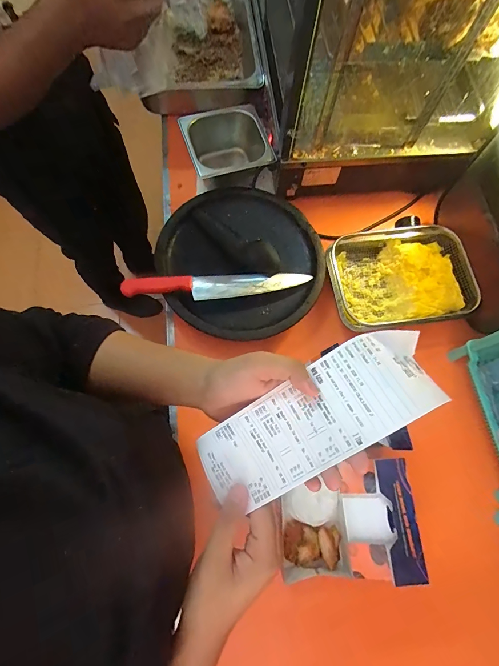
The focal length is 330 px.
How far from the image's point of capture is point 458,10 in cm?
53.5

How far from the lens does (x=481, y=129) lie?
69.3 cm

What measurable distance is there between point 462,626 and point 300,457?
1.755 ft

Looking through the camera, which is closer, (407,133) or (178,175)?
(407,133)

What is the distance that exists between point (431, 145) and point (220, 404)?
763mm

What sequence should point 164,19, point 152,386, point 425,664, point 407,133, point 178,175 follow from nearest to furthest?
point 152,386 → point 164,19 → point 425,664 → point 407,133 → point 178,175

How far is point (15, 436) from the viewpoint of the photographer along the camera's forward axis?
0.192m

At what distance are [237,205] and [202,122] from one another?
208 millimetres

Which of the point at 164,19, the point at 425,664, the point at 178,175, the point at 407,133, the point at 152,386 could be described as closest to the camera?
the point at 152,386

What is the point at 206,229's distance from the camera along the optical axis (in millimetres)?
688

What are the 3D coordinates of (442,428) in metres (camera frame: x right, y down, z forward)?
(0.415, 0.205, 0.701)

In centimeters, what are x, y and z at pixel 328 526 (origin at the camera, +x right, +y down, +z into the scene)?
(13.9, 34.1, 57.4)

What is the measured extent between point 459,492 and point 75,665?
0.716m

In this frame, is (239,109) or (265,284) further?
(239,109)

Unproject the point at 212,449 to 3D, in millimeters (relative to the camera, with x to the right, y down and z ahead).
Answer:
(-33, 105, 295)

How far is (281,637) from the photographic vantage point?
535 mm

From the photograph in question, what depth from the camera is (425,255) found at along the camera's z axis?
0.727 m

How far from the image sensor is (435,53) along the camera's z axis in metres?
0.588

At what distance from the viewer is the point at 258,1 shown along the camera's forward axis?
0.844 meters

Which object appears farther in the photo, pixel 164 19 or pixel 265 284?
pixel 265 284

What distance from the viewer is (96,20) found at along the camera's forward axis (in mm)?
386

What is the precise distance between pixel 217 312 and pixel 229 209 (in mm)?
241

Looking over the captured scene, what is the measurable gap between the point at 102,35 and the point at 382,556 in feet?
2.736
